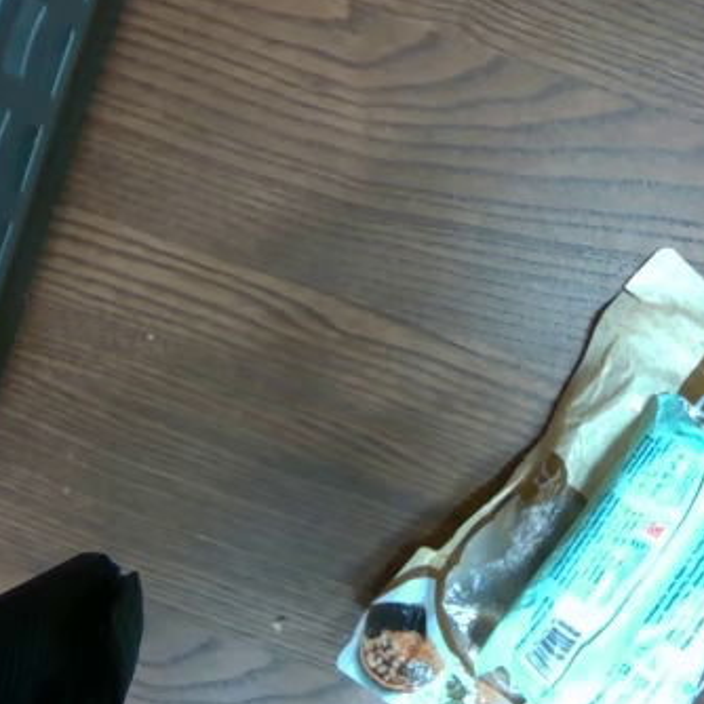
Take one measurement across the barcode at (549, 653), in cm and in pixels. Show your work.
Physical size ≈ 2.3 cm
Edge pixels: (536, 672), (570, 626)
Apparent size = √((570 - 536)² + (672 - 626)²) = 57 px
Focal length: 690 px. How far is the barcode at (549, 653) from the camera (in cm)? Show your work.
Distance from the camera = focal length · physical size / apparent size = 690 · 2.3 / 57 = 27.8 cm
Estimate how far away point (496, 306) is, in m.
0.299
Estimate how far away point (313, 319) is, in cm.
29.8
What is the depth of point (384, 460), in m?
0.302
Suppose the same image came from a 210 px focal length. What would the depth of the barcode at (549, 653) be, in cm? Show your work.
Distance from the camera = focal length · physical size / apparent size = 210 · 2.3 / 57 = 8.5 cm
